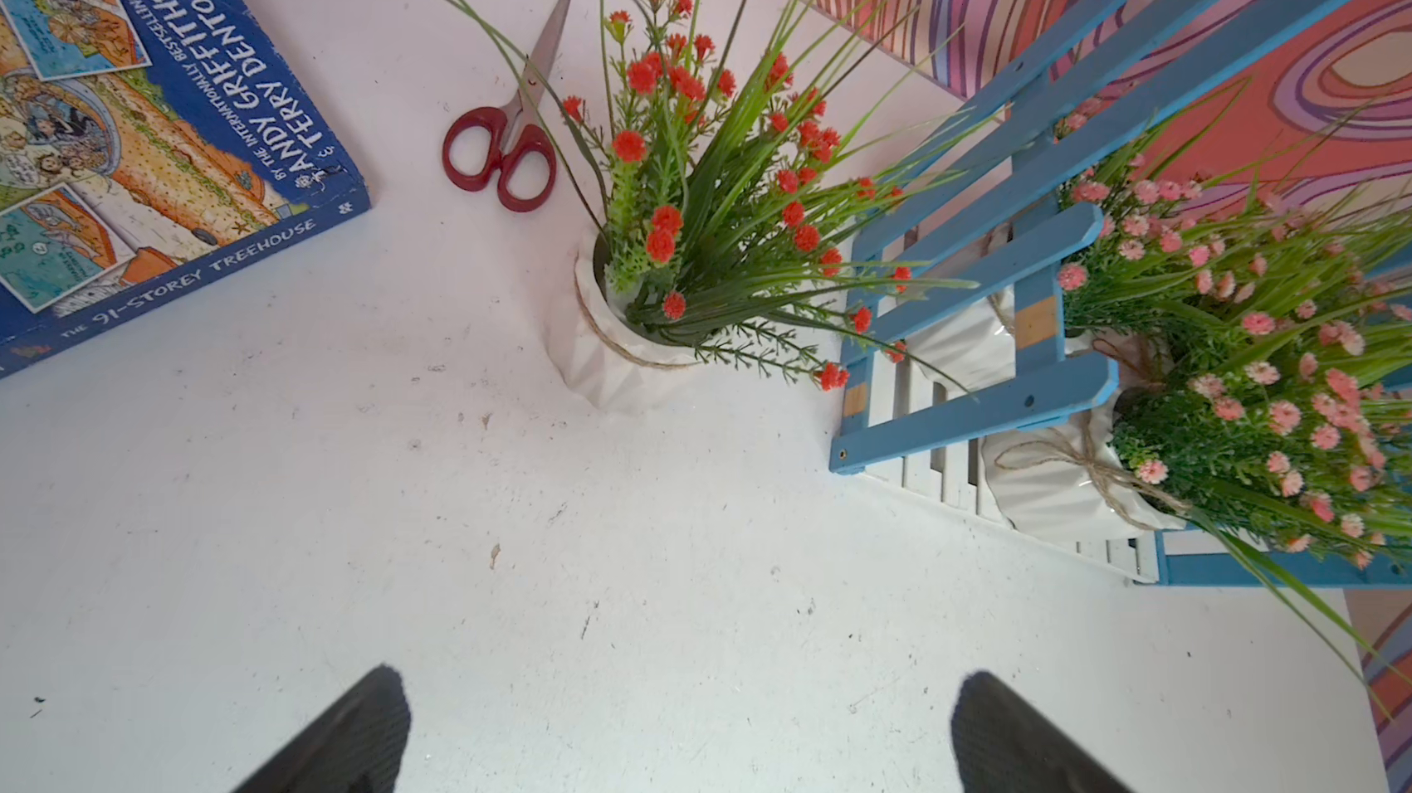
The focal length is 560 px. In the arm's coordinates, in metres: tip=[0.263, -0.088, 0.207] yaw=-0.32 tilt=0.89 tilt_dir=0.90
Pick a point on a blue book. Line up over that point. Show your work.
Blue book: pixel (107, 149)
Where the gripper would land: (506, 636)
Gap right in the picture: about -0.186 m
Gap up in the picture: about 0.183 m
Picture right, in the arm's axes = (cos(yaw), sin(yaw)) = (cos(-0.32), sin(-0.32)) = (0.949, -0.315)
Picture up, in the arm's axes = (-sin(yaw), cos(yaw)) = (0.315, 0.949)
Move = gap right * picture right + gap up * picture up = -0.186 * (0.949, -0.315) + 0.183 * (0.315, 0.949) = (-0.119, 0.232) m
Target = tip + move = (0.263, -0.088) + (-0.119, 0.232) = (0.144, 0.144) m
Length of the move = sqrt((-0.119)^2 + 0.232^2) = 0.261 m
Lined up before the move (within 0.02 m)? 0.261 >= 0.02, so no
